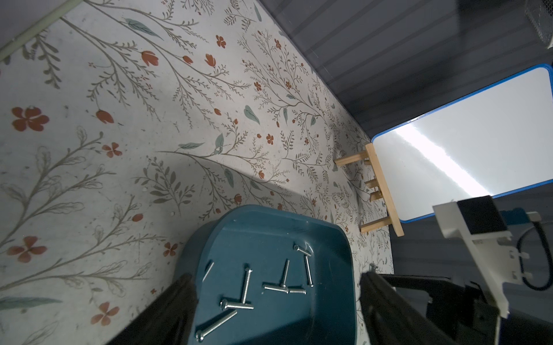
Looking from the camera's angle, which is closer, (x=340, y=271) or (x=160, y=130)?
(x=160, y=130)

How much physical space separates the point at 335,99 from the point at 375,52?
129 millimetres

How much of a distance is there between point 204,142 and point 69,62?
0.373ft

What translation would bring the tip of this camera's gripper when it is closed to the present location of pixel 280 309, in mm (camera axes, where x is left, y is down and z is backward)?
(-7, 114, -152)

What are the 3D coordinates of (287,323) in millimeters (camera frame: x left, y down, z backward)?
(-16, 185, -251)

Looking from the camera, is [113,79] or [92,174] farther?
[113,79]

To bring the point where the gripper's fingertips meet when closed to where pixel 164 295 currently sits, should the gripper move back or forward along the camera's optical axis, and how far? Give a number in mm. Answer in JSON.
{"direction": "back", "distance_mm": 18}

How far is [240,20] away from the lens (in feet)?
0.986

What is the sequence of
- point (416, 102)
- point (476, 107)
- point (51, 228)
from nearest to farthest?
point (51, 228)
point (476, 107)
point (416, 102)

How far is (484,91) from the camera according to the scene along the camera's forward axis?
34.6 cm

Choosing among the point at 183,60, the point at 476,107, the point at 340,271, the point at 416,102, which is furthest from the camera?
the point at 416,102

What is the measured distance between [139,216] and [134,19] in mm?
175

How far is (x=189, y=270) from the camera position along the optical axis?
5.16 inches

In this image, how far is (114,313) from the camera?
0.139 metres

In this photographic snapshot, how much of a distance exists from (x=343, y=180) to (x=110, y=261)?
0.432 metres

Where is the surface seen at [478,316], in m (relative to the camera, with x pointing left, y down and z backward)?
(-0.149, 0.099, -0.141)

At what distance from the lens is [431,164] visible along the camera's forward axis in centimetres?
39.8

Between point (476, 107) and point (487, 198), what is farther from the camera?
point (476, 107)

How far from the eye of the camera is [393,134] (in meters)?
0.399

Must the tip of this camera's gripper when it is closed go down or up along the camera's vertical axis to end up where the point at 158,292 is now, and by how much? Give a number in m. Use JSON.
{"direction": "down", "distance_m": 0.042}

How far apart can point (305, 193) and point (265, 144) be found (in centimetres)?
11.3

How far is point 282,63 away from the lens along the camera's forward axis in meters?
0.365

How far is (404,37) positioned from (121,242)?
57.8 cm

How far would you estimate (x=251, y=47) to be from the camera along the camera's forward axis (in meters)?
0.308

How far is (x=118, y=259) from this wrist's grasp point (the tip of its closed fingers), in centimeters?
12.9

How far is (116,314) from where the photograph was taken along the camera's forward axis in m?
0.139

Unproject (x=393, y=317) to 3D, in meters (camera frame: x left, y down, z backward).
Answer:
(-0.042, 0.048, -0.069)
